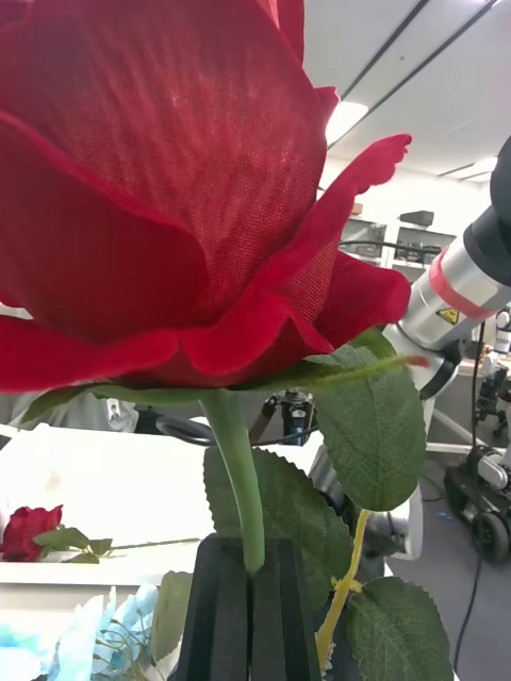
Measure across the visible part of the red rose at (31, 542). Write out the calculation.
Real span ≈ 6.7 cm
Opposite edges: (31, 509), (31, 561)
Apparent span = 561 − 509 = 52 px
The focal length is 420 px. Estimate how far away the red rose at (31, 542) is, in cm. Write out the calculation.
Distance from the camera = focal length × real span ÷ apparent span = 420 × 6.7 ÷ 52 = 54.1 cm
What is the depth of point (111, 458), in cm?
79.0
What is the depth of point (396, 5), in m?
2.44
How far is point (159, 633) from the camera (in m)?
0.46
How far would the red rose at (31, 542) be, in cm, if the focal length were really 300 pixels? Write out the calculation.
Distance from the camera = focal length × real span ÷ apparent span = 300 × 6.7 ÷ 52 = 38.7 cm
